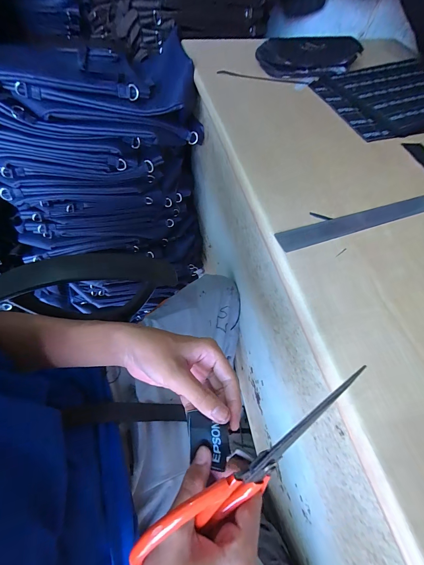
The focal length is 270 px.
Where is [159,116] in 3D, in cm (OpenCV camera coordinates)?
(-11.0, -34.5, 55.6)

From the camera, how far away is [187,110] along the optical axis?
1.954ft

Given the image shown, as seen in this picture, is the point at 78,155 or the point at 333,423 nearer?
the point at 333,423

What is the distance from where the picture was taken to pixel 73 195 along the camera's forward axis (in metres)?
0.616

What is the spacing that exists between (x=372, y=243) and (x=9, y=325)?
0.435 meters

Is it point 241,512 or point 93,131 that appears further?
point 93,131

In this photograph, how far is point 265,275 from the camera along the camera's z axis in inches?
16.69

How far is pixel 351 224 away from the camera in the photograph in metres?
0.343

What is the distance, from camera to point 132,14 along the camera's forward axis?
73.2 centimetres

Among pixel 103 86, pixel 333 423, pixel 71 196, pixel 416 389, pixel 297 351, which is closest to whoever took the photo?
pixel 416 389

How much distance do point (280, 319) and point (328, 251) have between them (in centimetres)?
12.6

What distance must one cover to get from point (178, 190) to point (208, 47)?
0.326 metres

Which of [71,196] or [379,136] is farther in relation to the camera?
[71,196]

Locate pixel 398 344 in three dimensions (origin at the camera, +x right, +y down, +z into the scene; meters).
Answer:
(0.183, 0.061, 0.262)

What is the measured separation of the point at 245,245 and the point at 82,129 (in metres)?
0.409

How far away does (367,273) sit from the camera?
305mm

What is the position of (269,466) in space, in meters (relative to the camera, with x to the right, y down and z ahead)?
(0.041, 0.130, 0.189)

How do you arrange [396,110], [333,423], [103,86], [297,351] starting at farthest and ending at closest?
[103,86] > [396,110] > [297,351] > [333,423]

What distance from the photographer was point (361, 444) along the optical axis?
219 millimetres

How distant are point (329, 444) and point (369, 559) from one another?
11.0 cm

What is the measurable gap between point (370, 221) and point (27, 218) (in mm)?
719

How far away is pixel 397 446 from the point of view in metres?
0.215

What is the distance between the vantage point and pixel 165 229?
2.553 ft
